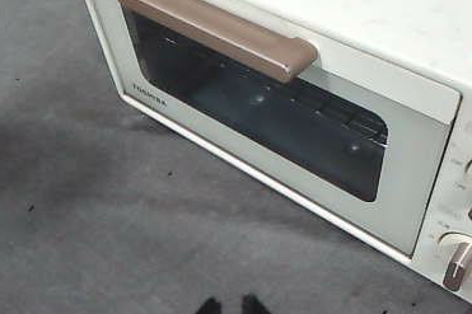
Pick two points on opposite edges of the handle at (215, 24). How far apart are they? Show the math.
True size ≈ 2.4 cm
Endpoints: (207, 45), (222, 10)
Apparent size = √((222 - 207)² + (45 - 10)²) = 38 px
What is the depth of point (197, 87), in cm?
46.6
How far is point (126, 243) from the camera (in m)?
0.476
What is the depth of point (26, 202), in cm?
51.0
